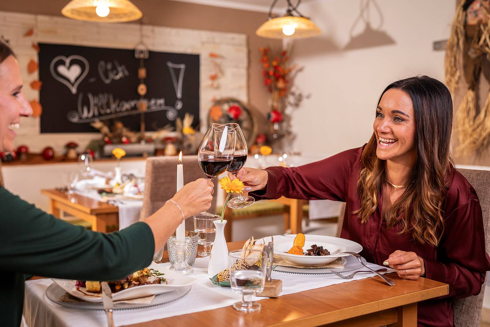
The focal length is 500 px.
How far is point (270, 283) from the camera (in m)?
1.181
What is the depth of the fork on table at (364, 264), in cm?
129.8
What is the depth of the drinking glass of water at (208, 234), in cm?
151.9
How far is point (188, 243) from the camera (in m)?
1.420
